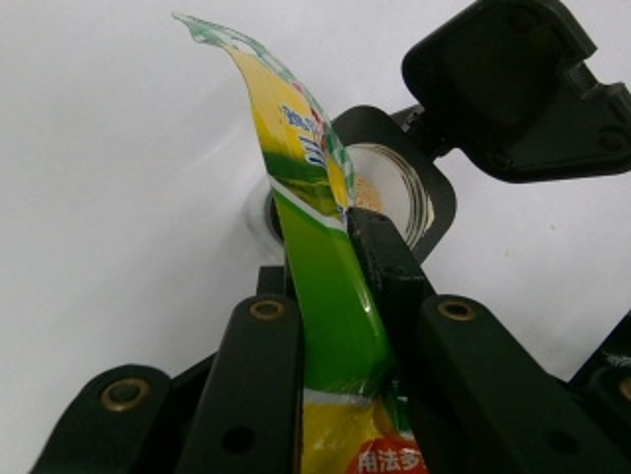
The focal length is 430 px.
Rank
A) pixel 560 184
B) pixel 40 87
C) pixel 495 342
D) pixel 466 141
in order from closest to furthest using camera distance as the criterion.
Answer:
pixel 495 342 < pixel 466 141 < pixel 40 87 < pixel 560 184

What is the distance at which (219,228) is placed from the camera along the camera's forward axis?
9.89 inches

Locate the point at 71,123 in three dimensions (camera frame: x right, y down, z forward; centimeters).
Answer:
(-13.2, -6.1, 22.3)

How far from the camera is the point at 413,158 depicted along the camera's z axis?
19.7cm

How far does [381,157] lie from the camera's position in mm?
197

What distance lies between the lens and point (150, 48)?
0.767 ft

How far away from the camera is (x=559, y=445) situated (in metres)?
0.052

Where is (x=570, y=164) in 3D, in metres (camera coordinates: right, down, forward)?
(0.091, -0.026, 0.158)

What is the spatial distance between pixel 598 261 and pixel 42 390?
39.3 cm

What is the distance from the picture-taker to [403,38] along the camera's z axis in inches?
11.08

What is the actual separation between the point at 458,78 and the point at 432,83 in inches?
0.52

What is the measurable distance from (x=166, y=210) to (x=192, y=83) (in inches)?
2.91

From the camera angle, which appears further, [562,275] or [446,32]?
[562,275]

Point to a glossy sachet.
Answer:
(318,257)

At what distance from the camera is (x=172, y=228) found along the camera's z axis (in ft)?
0.796

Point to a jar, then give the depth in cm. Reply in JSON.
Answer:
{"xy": [397, 194], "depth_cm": 20.7}

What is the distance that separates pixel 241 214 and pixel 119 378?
0.196 metres

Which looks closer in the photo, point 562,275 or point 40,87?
point 40,87

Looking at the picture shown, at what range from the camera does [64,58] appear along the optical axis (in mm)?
221
